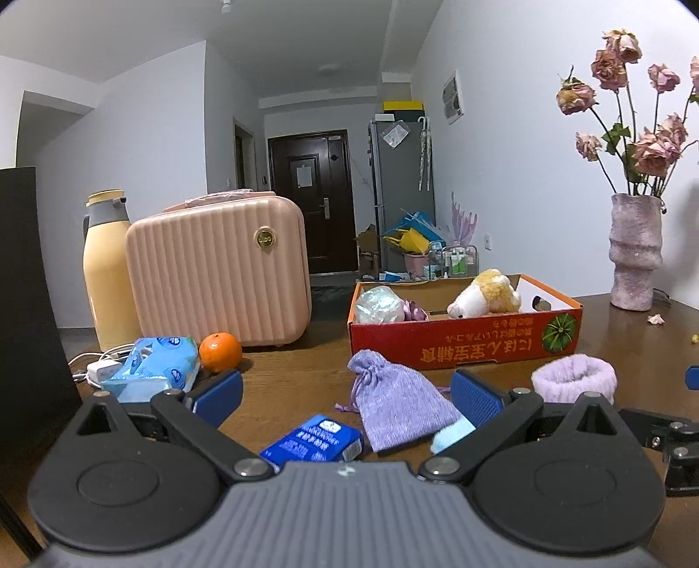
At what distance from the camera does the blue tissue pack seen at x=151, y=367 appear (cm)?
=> approx. 33 centimeters
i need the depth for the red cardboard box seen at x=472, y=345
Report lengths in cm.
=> approx. 39 centimeters
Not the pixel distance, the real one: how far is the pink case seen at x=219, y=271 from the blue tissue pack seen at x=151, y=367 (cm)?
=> approx. 19 centimeters
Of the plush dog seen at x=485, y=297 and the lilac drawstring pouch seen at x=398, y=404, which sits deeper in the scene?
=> the plush dog
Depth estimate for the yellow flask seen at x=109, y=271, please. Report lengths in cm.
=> approx. 48 centimeters
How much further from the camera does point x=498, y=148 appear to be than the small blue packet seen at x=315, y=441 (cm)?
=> approx. 126 centimeters
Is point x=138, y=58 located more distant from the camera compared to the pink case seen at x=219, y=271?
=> yes
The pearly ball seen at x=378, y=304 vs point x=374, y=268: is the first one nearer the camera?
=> yes
